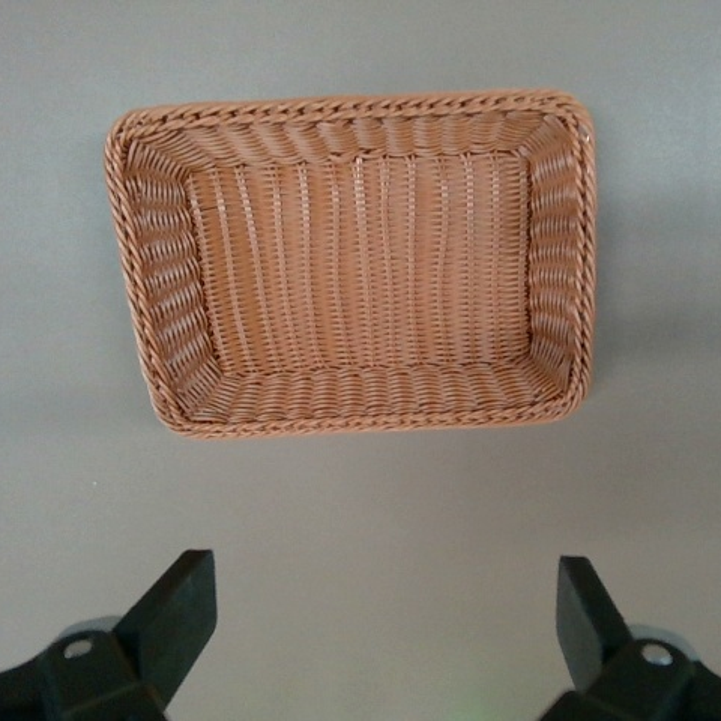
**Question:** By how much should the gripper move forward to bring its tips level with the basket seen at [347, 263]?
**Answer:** 32.8 cm

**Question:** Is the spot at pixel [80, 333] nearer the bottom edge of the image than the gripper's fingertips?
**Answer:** no

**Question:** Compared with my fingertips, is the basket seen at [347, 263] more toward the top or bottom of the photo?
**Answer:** top

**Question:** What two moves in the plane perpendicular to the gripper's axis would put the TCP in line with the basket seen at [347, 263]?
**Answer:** left: 5.3 cm and up: 11.9 cm

